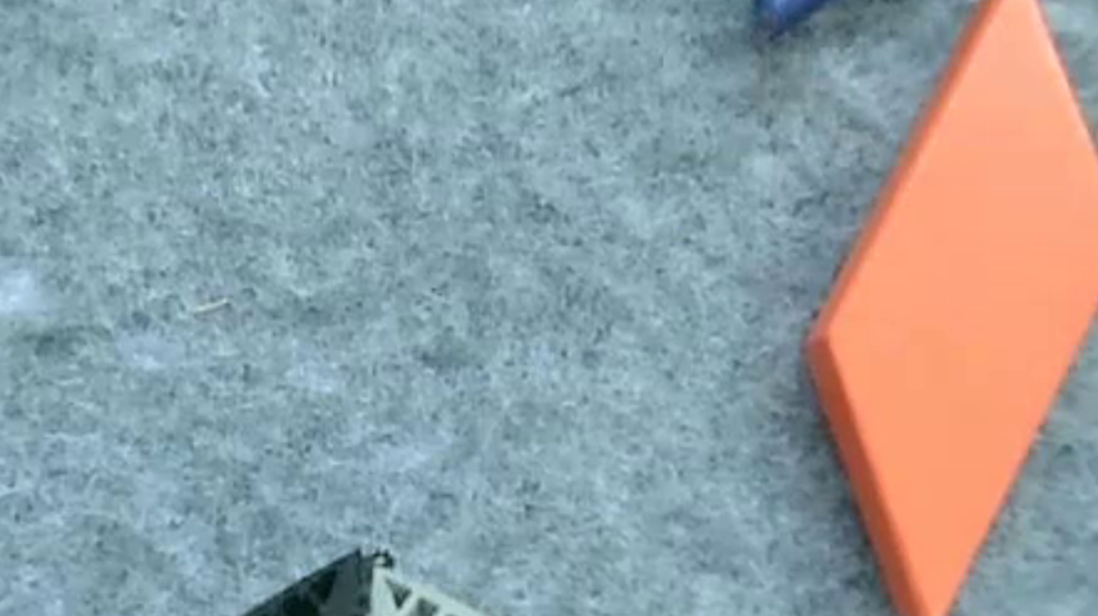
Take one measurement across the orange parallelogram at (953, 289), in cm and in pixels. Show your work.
Actual size: about 2.6 cm
Endpoints: (857, 241), (1077, 351)
Apparent size = sqrt((1077 - 857)^2 + (351 - 241)^2) = 246 px
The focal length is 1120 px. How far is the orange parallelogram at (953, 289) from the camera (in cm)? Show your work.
Depth = focal length * actual size / apparent size = 1120 * 2.6 / 246 = 11.8 cm
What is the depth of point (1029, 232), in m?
0.122
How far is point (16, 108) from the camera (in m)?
0.139
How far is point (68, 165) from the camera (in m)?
0.138
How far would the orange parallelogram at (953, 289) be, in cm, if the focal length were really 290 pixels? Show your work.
Depth = focal length * actual size / apparent size = 290 * 2.6 / 246 = 3.1 cm
